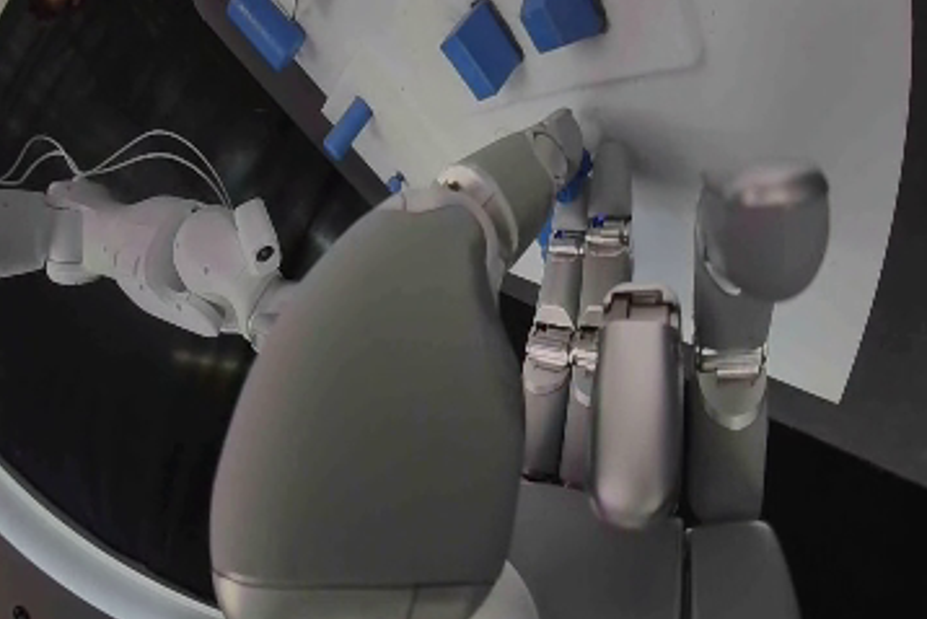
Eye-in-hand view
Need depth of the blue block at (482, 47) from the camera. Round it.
Maybe 10 centimeters.
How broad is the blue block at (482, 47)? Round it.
My estimate is 2 centimeters.
